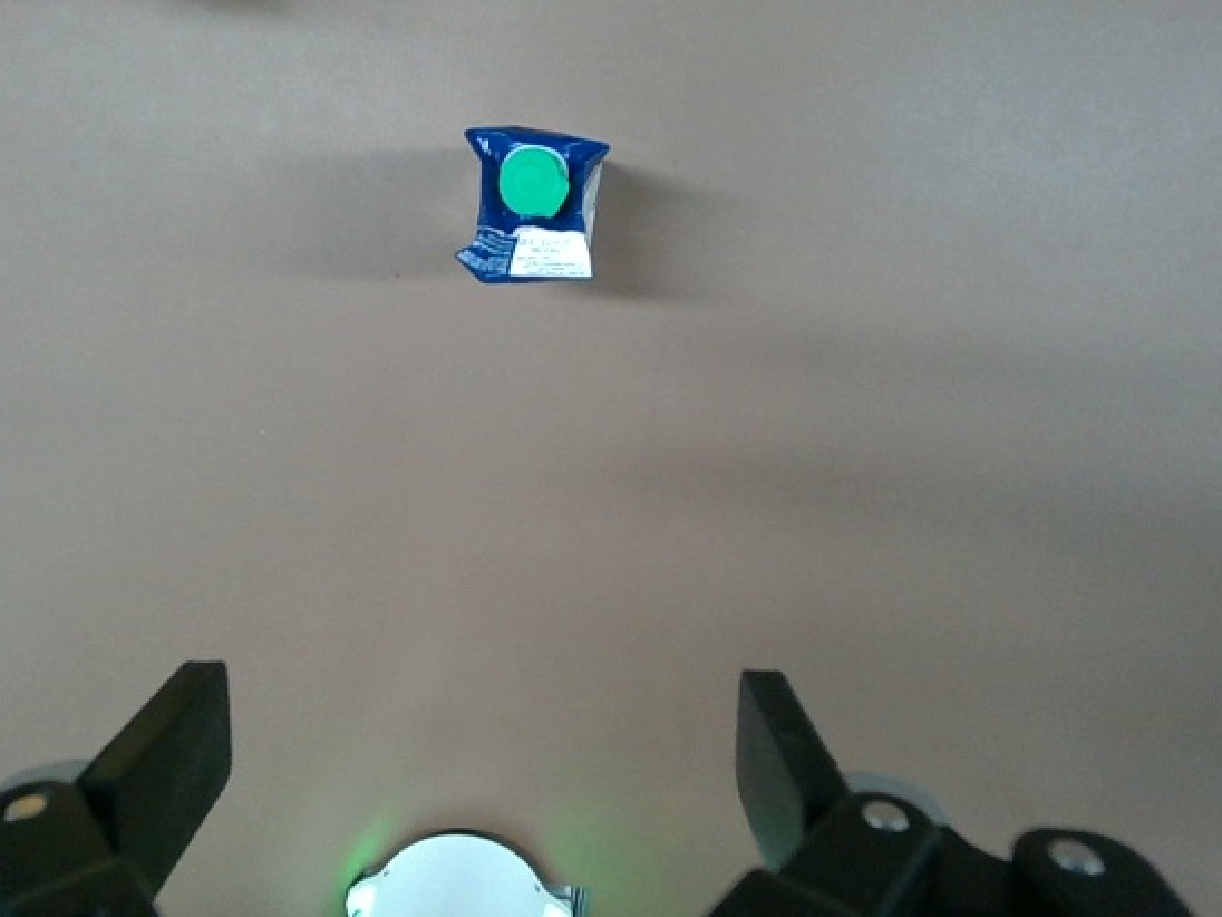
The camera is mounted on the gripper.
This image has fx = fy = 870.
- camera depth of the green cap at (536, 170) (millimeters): 393
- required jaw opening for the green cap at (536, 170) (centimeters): 3
